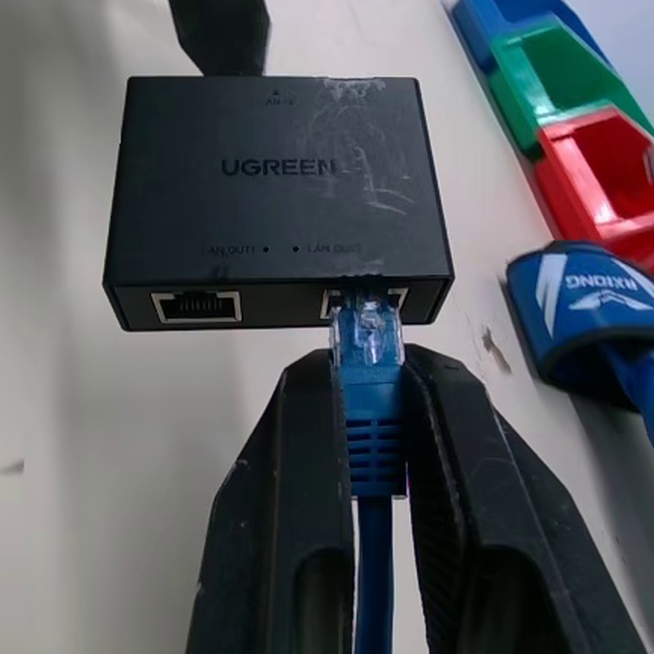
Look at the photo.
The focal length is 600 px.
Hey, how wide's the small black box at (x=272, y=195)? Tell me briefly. 2.3 inches, roughly.
